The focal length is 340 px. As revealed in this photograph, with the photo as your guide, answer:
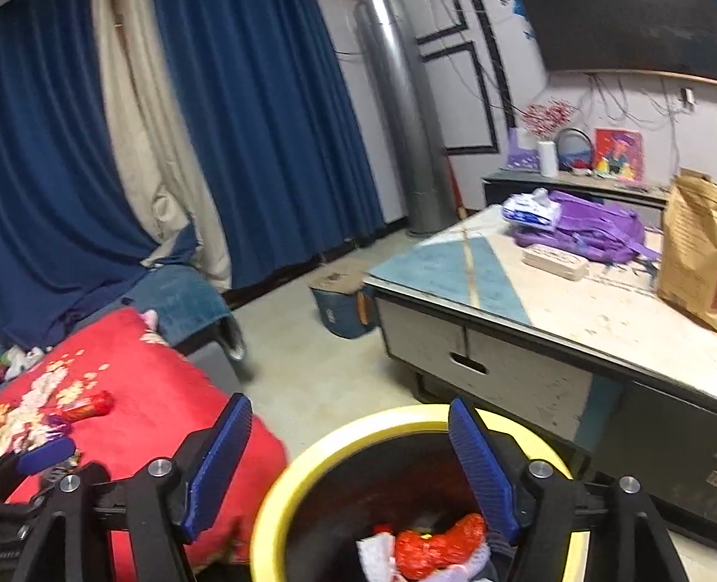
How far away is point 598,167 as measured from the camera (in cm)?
138.2

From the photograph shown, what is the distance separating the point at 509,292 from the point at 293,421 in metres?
0.800

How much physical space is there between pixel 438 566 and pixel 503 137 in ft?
7.409

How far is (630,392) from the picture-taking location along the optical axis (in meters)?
0.384

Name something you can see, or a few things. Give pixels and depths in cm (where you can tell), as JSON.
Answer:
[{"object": "red foil wrapper", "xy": [436, 545], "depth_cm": 32.2}, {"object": "brown paper bag", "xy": [701, 252]}, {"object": "low coffee table", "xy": [600, 306], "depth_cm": 51.0}, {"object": "purple backpack", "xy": [589, 230], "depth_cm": 69.9}, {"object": "yellow-rimmed trash bin", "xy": [266, 531], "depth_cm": 22.6}, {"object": "tissue pack", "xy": [531, 211], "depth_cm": 79.6}]

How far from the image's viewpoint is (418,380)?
38.56 inches

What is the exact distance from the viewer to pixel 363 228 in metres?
2.315

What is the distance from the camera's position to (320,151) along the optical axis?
2059 mm

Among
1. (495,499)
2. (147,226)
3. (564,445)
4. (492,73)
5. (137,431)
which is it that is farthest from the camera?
(492,73)

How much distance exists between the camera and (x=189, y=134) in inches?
63.40

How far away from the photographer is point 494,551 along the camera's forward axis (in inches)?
12.05

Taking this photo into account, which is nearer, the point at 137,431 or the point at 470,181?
the point at 137,431

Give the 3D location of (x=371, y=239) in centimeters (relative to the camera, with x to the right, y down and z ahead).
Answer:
(9.9, -37.8, 244.8)

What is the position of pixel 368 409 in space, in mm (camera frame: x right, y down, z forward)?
(34, 379, 1030)

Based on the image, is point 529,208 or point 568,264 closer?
point 568,264

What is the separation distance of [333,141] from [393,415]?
2.046 metres

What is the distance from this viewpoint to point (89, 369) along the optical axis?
0.439m

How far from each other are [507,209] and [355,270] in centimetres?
74.1
